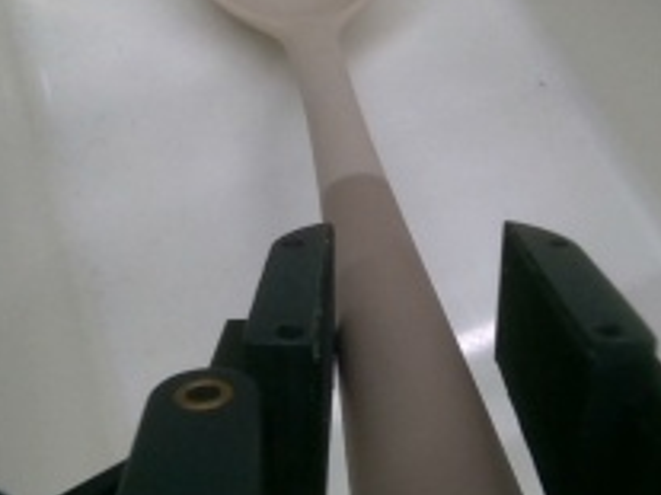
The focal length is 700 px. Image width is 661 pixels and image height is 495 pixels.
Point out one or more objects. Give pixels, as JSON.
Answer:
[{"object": "spoon", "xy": [375, 257]}]

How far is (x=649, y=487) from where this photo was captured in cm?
6.9

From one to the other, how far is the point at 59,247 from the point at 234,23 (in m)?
0.103

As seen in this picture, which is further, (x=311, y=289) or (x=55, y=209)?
(x=55, y=209)

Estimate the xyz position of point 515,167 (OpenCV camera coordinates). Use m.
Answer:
(0.062, -0.027, 0.231)

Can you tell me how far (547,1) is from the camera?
251 millimetres

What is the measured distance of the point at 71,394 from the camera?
0.594 feet

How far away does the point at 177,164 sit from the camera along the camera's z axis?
0.220m

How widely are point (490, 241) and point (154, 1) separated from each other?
0.147 m

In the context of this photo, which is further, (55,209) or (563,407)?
(55,209)

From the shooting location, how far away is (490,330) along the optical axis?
203 mm

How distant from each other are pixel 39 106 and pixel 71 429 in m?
0.108

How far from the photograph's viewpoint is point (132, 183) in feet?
0.708

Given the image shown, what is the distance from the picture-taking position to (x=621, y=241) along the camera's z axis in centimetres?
22.0

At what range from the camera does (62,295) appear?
19.5cm

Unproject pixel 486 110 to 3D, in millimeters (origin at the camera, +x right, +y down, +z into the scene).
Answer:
(55, -48, 241)

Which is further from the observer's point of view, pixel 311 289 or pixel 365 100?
pixel 365 100
